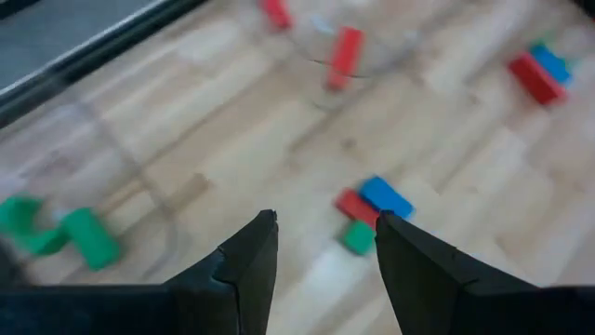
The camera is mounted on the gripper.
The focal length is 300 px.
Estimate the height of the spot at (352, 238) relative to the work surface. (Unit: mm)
Its height is 27 millimeters.
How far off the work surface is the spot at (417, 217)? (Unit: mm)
It's 0 millimeters up.
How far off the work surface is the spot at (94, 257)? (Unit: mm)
It's 31 millimeters up.
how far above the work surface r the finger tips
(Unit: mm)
I'd estimate 250 millimeters.
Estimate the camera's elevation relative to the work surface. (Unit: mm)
The camera is at 359 millimeters.
